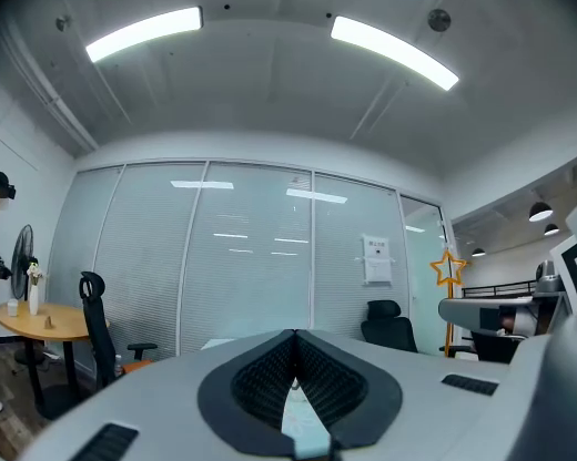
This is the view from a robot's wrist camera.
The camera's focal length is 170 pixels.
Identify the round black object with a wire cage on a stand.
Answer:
It is an electric fan.
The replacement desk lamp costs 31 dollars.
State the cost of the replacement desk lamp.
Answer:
31 dollars
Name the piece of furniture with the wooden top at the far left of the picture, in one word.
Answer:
Table
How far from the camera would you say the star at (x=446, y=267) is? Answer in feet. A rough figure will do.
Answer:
The image puts the star at (x=446, y=267) at a depth of 6 ft.
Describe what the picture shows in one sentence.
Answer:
A wide-angle view from behind a black gripper shows an office with a pale desk, black chairs, a glass partition wall and bright ceiling lights.
